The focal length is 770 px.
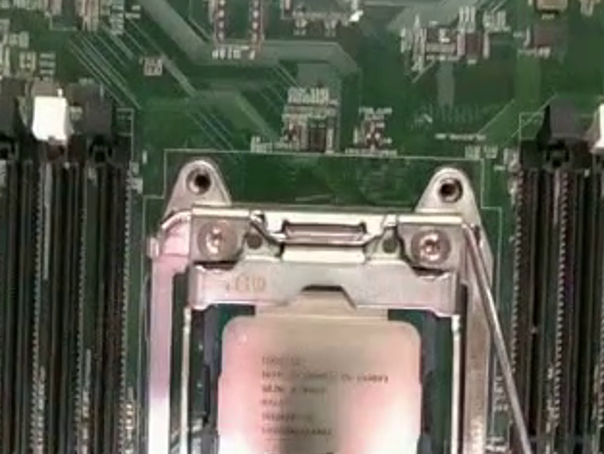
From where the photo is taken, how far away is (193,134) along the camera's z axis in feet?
0.558

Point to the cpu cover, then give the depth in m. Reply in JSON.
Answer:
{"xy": [174, 375], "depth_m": 0.172}

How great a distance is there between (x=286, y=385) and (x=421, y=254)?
0.040 m

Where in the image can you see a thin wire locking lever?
[512,400]

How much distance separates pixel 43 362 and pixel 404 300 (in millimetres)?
81

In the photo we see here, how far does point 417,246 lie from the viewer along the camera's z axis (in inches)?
6.57

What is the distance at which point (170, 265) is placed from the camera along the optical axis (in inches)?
6.67

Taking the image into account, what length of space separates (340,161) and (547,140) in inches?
1.73

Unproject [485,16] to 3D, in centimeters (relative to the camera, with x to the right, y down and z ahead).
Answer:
(4.1, -4.7, 17.0)

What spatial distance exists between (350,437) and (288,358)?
0.070 ft

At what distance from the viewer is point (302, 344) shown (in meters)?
0.166

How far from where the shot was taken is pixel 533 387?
174mm

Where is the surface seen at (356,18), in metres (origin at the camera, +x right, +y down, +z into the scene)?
(0.012, -0.047, 0.169)

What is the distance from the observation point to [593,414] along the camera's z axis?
0.174 meters

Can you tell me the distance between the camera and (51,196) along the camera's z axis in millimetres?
166

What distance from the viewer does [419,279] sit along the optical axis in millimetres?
167
